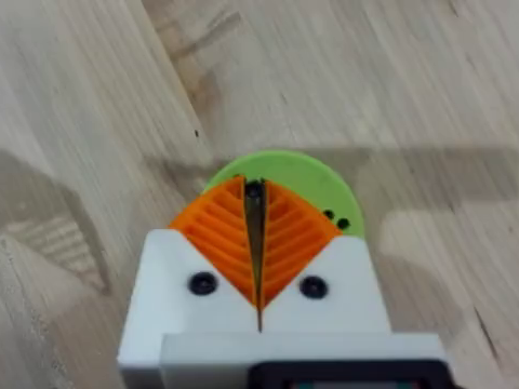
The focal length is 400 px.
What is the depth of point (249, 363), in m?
0.104
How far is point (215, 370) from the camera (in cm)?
10.5
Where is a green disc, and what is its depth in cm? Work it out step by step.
Location: (318, 185)
Edge pixels: (228, 163), (358, 204)
Apparent size = √((358 − 228)² + (204 − 163)²) = 136 px
True size ≈ 6.8 cm
Distance = focal length × true size ÷ apparent size = 400 × 6.8 ÷ 136 = 20.0 cm
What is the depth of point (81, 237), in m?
0.229
